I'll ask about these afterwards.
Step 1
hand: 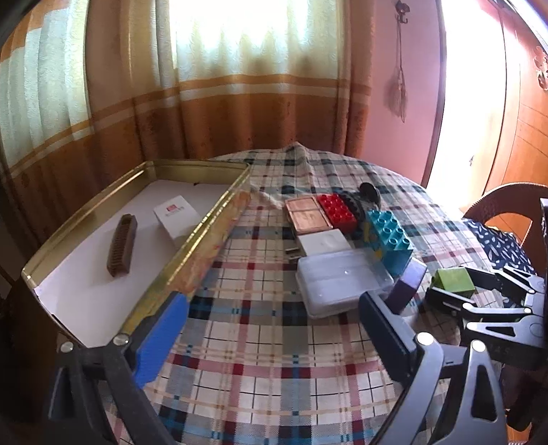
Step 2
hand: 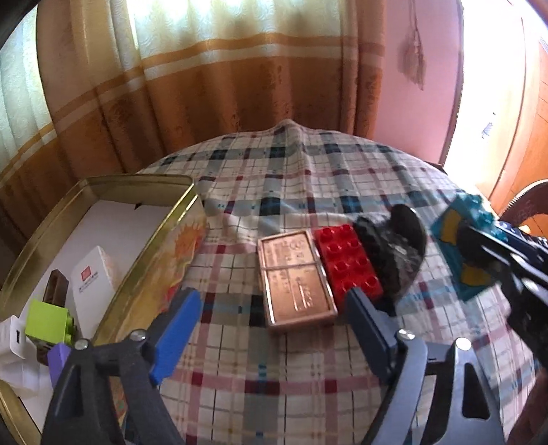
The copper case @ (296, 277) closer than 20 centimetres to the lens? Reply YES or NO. YES
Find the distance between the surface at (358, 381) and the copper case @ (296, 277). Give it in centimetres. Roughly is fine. 8 centimetres
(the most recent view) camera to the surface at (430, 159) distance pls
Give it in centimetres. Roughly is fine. 79 centimetres
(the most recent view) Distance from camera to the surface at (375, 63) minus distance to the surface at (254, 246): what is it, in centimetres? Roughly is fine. 21 centimetres
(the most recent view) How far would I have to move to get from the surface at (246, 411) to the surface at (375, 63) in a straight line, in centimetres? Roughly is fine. 64 centimetres
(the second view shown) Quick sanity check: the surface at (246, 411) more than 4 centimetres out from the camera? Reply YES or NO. YES
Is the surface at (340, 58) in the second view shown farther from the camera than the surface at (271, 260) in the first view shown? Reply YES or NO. YES
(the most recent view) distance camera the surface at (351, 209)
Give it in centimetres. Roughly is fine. 20 centimetres
